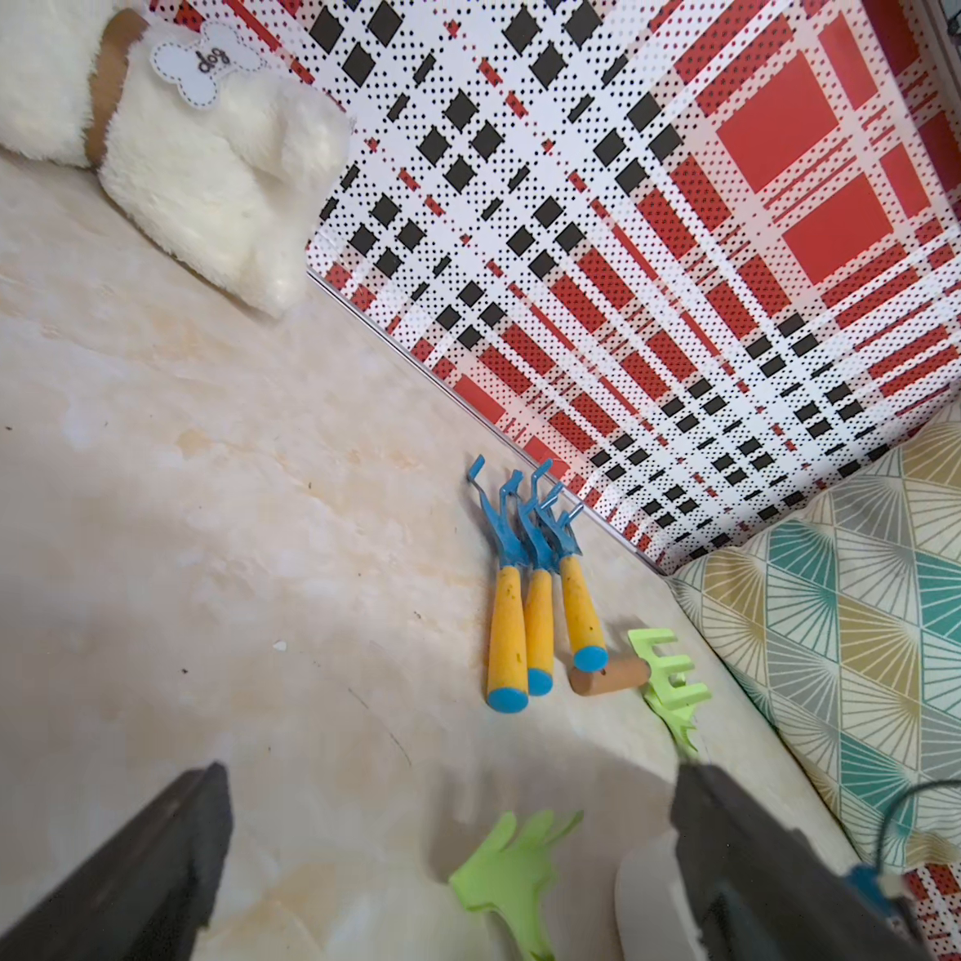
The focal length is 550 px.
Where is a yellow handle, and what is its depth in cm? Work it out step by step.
Location: (508, 630)
Opposite edges: (507, 567), (507, 712)
Size in pixels = 712 - 567 = 145 px
True size ≈ 10.1 cm
Depth = focal length * true size / size in pixels = 550 * 10.1 / 145 = 38.3 cm
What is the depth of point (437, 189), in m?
0.49
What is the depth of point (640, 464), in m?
0.69
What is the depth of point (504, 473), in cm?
53.9
